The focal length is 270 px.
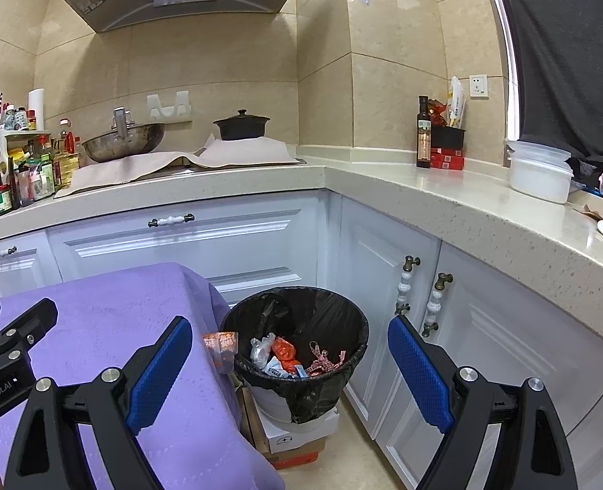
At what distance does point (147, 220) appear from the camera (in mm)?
584

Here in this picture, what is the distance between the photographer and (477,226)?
0.278 metres

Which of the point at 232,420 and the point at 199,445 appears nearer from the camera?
the point at 199,445

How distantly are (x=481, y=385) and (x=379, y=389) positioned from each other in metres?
0.640

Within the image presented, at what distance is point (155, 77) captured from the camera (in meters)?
0.875

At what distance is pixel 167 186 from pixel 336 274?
0.512 metres

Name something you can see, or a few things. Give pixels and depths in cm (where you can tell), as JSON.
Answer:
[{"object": "black-lined trash bin", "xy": [303, 315], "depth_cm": 59.9}, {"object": "wok", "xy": [125, 141], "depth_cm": 64.2}, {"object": "clear plastic bag", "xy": [262, 347]}, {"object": "orange-white wrapper", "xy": [221, 345], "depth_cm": 37.5}, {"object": "stone counter", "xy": [421, 184]}, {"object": "orange packet", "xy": [284, 352], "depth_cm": 54.0}]

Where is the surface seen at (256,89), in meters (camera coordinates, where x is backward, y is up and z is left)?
(-1.056, 0.704, 0.195)

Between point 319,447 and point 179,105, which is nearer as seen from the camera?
point 319,447

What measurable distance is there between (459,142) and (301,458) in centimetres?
113.9

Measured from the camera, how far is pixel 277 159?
2.454 feet

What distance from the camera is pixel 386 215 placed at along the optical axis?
1.647 ft

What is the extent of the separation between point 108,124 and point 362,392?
1.430 metres

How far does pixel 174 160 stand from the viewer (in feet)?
1.973

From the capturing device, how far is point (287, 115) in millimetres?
1147

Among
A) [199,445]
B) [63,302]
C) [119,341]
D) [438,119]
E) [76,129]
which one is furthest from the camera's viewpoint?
[76,129]

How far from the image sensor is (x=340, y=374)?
1.256 feet

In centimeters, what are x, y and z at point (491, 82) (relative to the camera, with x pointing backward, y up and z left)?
(-61.2, 55.2, -65.2)
